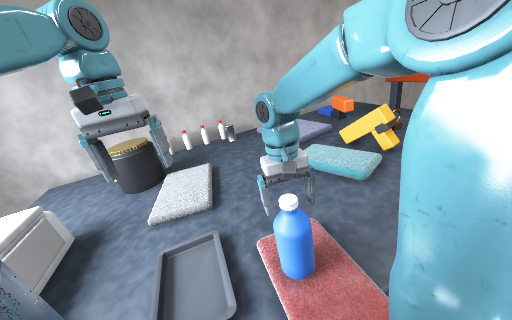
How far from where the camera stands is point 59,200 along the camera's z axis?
4.257 ft

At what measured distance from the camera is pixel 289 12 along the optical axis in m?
1.639

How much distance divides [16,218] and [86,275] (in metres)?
0.350

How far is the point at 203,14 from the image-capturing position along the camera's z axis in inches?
57.30

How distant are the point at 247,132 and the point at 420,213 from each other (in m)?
1.695

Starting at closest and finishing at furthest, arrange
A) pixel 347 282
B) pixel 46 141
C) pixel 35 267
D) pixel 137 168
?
pixel 347 282, pixel 35 267, pixel 137 168, pixel 46 141

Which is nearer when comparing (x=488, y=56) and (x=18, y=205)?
(x=488, y=56)

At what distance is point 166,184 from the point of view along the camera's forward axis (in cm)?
112.1

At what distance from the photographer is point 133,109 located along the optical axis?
0.326 meters

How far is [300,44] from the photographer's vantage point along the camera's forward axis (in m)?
1.758

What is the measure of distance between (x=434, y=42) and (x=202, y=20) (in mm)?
1697

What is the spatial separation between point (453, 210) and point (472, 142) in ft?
0.141

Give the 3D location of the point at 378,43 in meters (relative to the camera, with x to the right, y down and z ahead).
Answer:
(0.105, -0.100, 0.176)

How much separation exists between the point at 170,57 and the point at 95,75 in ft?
4.573

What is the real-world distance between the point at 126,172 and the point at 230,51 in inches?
45.28

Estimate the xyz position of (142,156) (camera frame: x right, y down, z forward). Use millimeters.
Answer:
(-628, -19, 1133)

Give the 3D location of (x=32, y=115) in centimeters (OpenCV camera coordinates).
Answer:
(-146.3, -29.1, 134.2)

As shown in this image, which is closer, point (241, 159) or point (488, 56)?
point (488, 56)

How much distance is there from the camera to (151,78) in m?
1.488

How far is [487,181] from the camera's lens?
0.378 ft

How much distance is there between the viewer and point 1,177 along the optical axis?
1402mm

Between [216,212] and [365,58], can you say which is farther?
[216,212]

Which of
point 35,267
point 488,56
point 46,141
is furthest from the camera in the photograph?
point 46,141
